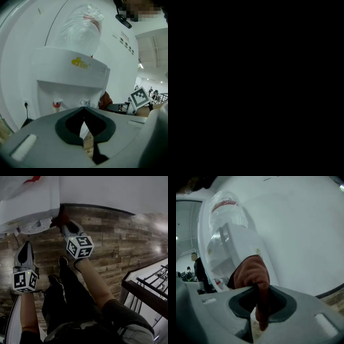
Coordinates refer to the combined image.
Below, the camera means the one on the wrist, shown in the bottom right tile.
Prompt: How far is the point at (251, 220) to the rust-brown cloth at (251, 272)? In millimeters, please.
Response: 410

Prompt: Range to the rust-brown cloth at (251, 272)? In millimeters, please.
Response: 99

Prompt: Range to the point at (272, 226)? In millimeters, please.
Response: 290

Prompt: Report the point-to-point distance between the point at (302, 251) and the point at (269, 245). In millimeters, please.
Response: 231

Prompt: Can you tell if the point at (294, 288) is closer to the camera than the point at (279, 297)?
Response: no

